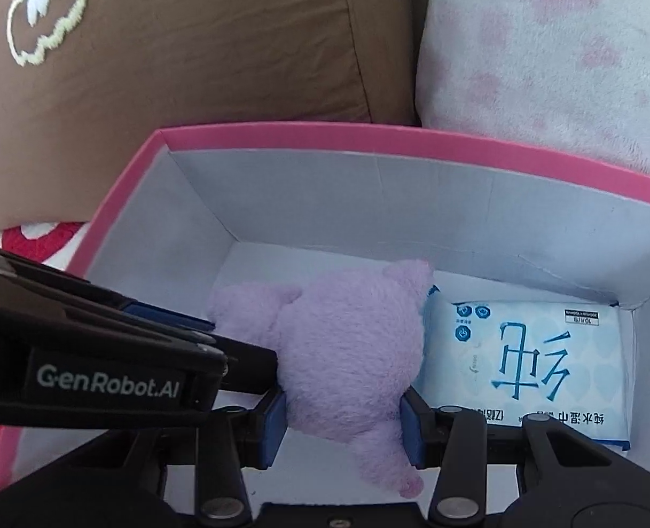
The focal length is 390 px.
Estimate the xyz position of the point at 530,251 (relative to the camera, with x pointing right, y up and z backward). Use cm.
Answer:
(10.4, 0.8, -18.3)

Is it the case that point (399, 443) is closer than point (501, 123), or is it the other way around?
point (399, 443)

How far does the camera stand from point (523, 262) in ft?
0.630

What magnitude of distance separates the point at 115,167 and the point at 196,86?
4.19 inches

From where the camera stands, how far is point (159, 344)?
7.6cm

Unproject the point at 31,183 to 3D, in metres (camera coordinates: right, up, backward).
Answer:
(-0.272, 0.082, -0.291)

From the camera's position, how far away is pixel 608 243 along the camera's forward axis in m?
0.154

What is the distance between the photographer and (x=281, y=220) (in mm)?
238

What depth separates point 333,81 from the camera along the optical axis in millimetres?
170

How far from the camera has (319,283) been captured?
0.497 ft

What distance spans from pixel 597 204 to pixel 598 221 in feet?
0.038

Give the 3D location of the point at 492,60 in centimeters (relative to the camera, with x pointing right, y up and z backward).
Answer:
(6.7, 8.6, -13.9)

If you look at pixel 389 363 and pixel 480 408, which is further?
pixel 480 408

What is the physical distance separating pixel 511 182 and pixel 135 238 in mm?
183

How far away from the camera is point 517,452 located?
0.078 meters

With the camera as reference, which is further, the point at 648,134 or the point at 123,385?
the point at 648,134

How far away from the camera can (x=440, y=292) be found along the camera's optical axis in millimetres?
211

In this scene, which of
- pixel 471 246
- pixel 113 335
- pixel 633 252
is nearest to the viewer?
pixel 113 335

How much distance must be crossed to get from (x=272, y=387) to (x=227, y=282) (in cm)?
14.4

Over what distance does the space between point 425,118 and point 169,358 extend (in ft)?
0.579

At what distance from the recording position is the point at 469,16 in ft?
0.437

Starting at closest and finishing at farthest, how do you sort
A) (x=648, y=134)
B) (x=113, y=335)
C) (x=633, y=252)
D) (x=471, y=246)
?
(x=113, y=335)
(x=648, y=134)
(x=633, y=252)
(x=471, y=246)

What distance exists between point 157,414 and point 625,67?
183 millimetres
